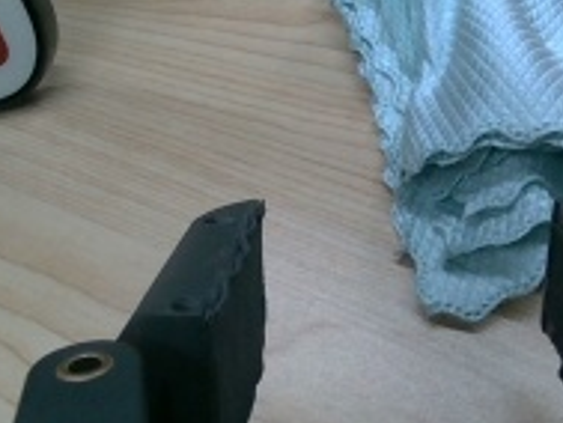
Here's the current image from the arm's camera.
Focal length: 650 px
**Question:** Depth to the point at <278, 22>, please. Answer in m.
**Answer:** 0.214 m

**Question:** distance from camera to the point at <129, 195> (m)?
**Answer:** 0.188 m

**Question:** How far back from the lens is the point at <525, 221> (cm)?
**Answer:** 13.4 cm

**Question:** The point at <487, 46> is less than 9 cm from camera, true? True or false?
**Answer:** false

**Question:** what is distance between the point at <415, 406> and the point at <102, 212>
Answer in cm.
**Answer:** 10.2 cm

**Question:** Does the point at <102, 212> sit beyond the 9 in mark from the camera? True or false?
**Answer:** false

